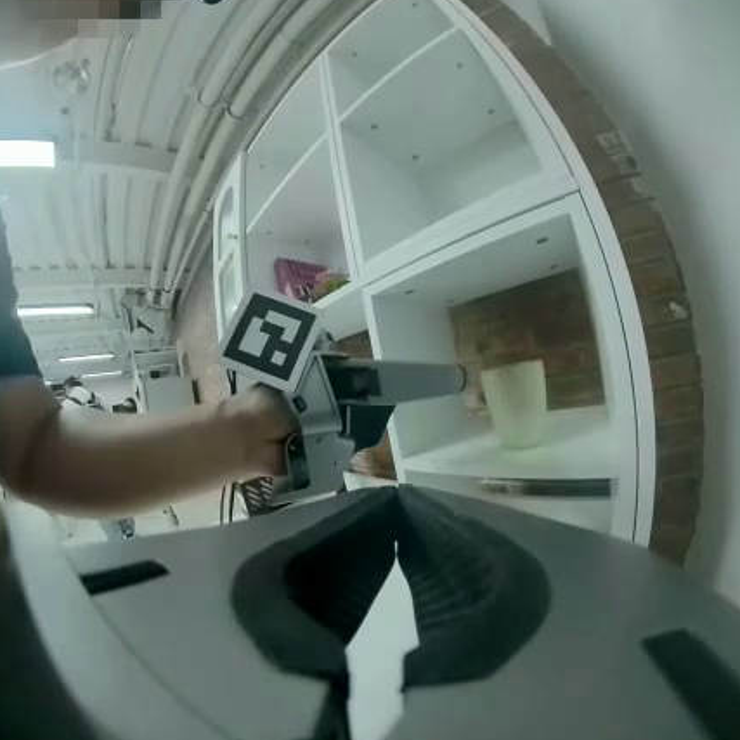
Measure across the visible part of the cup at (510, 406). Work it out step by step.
Physical span ≈ 6.9 cm
Opposite edges: (489, 411), (547, 400)
Span in the image = √((547 - 489)² + (411 - 400)²) = 59 px
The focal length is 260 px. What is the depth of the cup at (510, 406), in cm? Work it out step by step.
Depth = focal length × physical span / span in the image = 260 × 6.9 / 59 = 30.4 cm
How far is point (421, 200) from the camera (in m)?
0.522
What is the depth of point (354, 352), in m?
0.828
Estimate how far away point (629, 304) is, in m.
0.174
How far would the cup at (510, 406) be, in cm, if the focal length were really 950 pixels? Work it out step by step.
Depth = focal length × physical span / span in the image = 950 × 6.9 / 59 = 111.1 cm
